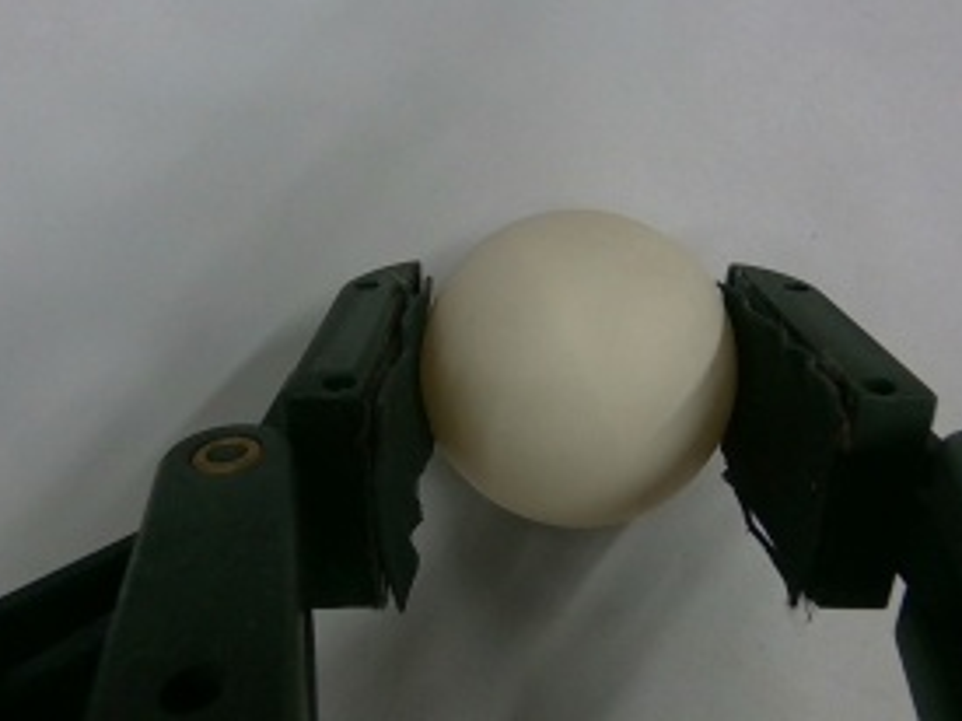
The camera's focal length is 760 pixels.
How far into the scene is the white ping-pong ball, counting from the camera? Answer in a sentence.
The depth of the white ping-pong ball is 73 mm.
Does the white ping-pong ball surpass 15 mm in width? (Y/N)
Y
